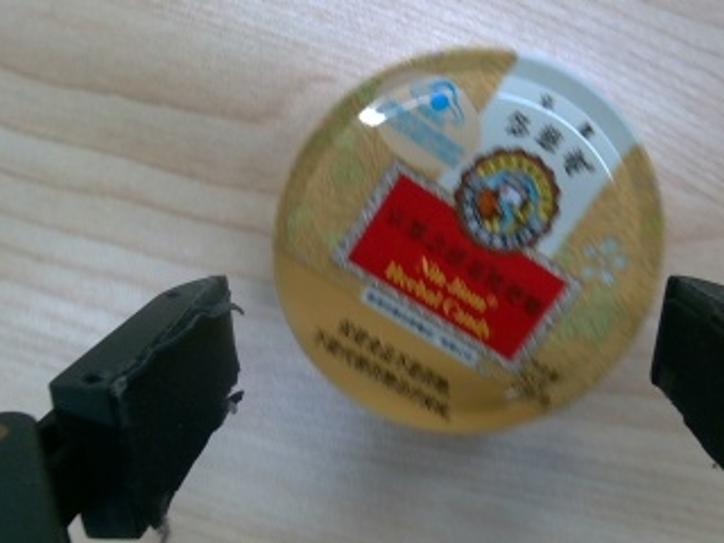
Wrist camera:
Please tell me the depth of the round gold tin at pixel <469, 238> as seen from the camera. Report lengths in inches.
3.3 in
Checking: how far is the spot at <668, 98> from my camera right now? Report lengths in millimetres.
97 mm
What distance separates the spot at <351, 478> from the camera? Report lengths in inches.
4.8 in
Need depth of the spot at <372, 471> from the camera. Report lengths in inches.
4.8 in
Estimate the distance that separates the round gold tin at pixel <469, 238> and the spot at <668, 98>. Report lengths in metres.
0.056 m
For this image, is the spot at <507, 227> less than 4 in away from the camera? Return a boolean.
true
